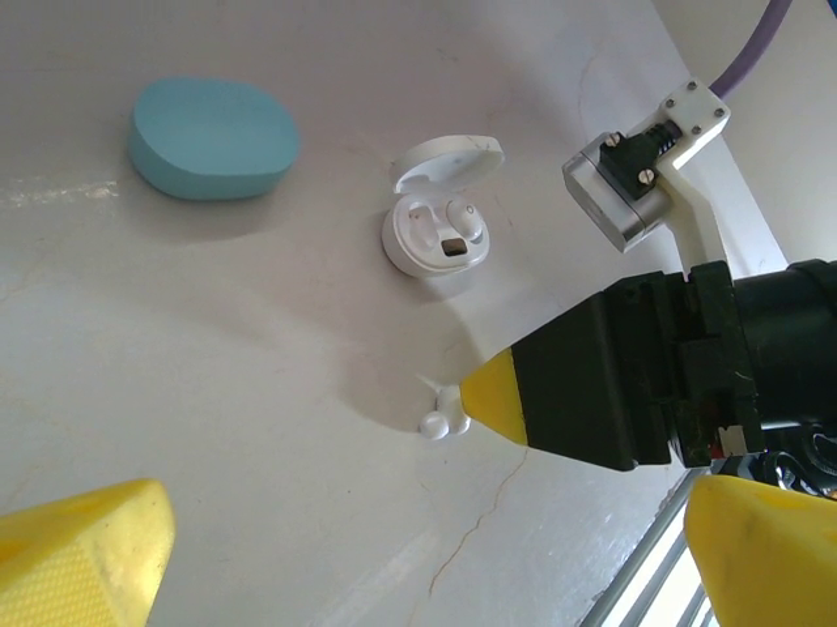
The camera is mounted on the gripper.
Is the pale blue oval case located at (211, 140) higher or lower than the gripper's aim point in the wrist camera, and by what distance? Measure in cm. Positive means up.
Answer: 4.9
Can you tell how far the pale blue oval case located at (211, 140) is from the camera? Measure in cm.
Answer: 18.0
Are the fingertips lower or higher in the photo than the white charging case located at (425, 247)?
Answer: Lower
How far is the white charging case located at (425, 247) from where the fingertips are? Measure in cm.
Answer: 15.5
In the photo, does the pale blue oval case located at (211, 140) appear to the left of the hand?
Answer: Yes
